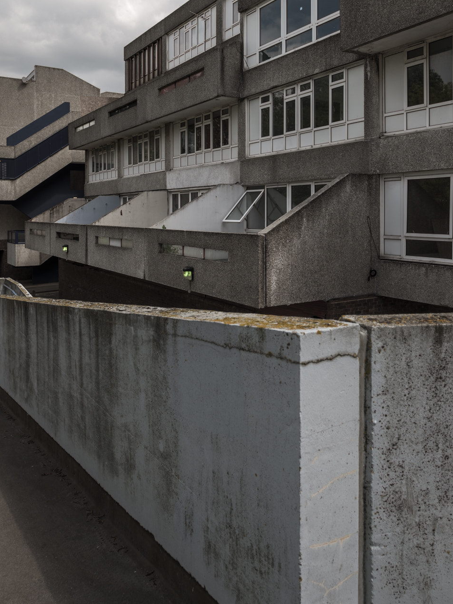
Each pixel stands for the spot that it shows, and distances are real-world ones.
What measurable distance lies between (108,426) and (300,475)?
8.36ft

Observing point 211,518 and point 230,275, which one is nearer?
point 211,518

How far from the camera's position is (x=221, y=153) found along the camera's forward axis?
16302 mm

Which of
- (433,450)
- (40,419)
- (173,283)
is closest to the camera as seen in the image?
(433,450)

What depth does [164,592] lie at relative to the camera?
4091 mm

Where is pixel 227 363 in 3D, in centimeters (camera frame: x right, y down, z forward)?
(1, 35, 319)

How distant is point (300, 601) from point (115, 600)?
178cm

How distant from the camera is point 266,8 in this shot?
13.7m

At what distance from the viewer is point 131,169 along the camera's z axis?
22.6 meters

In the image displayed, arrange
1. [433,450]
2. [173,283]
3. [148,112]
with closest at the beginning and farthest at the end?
1. [433,450]
2. [173,283]
3. [148,112]

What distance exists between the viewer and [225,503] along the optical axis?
336cm

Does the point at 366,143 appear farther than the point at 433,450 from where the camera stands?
Yes

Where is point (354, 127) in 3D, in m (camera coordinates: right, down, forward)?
(2.78, -3.79, 11.54)

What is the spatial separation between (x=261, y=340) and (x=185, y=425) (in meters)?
1.05

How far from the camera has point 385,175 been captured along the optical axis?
36.5 feet

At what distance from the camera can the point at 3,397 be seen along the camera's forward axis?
9009 mm

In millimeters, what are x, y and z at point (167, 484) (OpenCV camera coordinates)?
(-419, 1277, 3990)

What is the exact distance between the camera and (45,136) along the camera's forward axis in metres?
32.9

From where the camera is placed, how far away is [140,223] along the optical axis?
19365mm

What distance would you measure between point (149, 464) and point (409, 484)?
6.54ft

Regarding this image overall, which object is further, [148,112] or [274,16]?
[148,112]

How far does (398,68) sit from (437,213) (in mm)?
3040

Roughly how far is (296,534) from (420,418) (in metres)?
0.87
